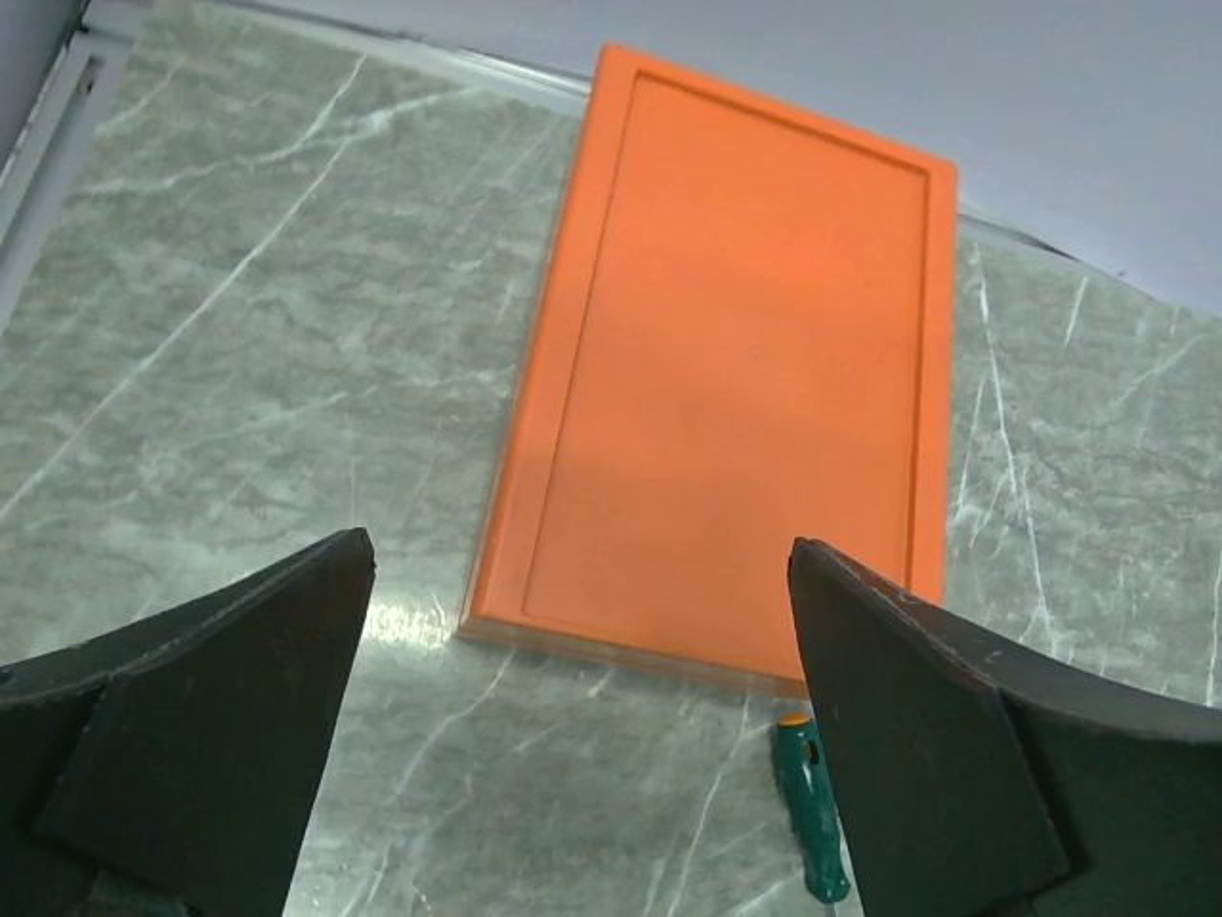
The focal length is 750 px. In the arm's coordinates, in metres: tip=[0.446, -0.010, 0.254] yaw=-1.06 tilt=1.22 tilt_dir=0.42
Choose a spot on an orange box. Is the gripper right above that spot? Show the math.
Orange box: at (736, 392)
Spot straight below the gripper: (516, 610)
Error right in the picture ≈ 0.075 m
Error up in the picture ≈ 0.082 m
Picture right, in the arm's axes = (cos(yaw), sin(yaw)) = (cos(-1.06), sin(-1.06)) = (0.489, -0.872)
Picture up, in the arm's axes = (-sin(yaw), cos(yaw)) = (0.872, 0.489)
Move = error right × picture right + error up × picture up = 0.075 × (0.489, -0.872) + 0.082 × (0.872, 0.489) = (0.108, -0.025) m
New position = tip + move = (0.446, -0.010) + (0.108, -0.025) = (0.554, -0.035) m
Length of the move = √(0.108² + (-0.025)²) = 0.111 m
Lined up (within 0.02 m)? 0.111 ≥ 0.02, so no
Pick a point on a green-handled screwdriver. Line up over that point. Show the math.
Green-handled screwdriver: at (799, 765)
Spot straight below the gripper: (516, 610)
Error right in the picture ≈ 0.161 m
Error up in the picture ≈ -0.051 m
Picture right, in the arm's axes = (cos(yaw), sin(yaw)) = (cos(-1.06), sin(-1.06)) = (0.489, -0.872)
Picture up, in the arm's axes = (-sin(yaw), cos(yaw)) = (0.872, 0.489)
Move = error right × picture right + error up × picture up = 0.161 × (0.489, -0.872) + (-0.051) × (0.872, 0.489) = (0.034, -0.165) m
New position = tip + move = (0.446, -0.010) + (0.034, -0.165) = (0.480, -0.175) m
Length of the move = √(0.034² + (-0.165)²) = 0.168 m
Lined up to begin with (within 0.02 m)? 0.168 ≥ 0.02, so no
